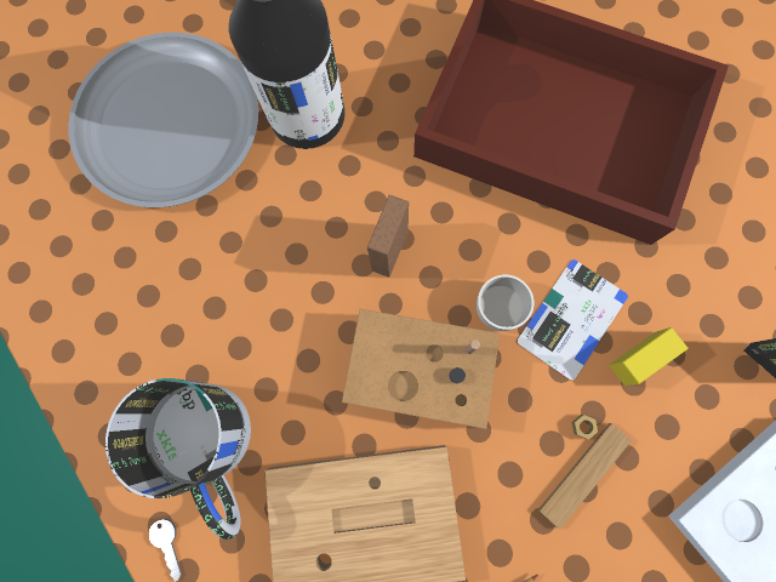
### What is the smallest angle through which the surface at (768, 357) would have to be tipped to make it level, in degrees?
90

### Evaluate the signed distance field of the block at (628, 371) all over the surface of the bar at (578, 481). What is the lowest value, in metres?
0.032

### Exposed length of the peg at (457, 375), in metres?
0.008

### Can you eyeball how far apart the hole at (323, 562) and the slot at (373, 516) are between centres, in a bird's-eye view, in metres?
0.048

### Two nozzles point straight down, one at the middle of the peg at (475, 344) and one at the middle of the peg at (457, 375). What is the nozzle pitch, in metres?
0.022

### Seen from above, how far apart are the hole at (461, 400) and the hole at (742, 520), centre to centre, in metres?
0.220

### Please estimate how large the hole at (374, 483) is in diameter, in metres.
0.009

